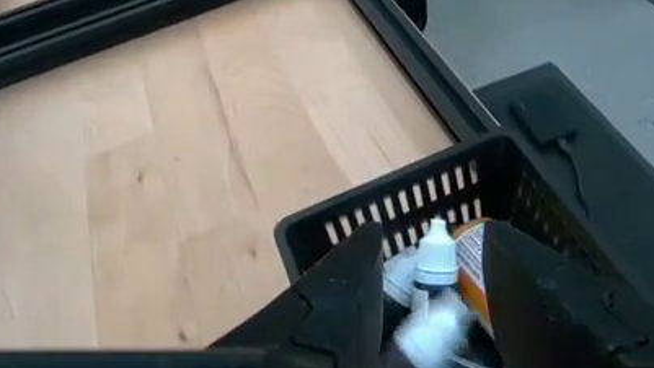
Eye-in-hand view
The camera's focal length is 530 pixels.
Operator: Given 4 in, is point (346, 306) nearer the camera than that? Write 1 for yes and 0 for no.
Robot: 1
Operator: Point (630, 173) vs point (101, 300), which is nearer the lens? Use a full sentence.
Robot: In the comparison between point (630, 173) and point (101, 300), the closer to the camera is point (101, 300).
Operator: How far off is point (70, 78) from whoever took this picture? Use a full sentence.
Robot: The range from the camera to point (70, 78) is 16.1 in.
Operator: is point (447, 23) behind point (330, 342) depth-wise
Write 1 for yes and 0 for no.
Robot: 1
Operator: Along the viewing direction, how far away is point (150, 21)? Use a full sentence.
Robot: From where the picture was taken, point (150, 21) is about 16.6 in away.
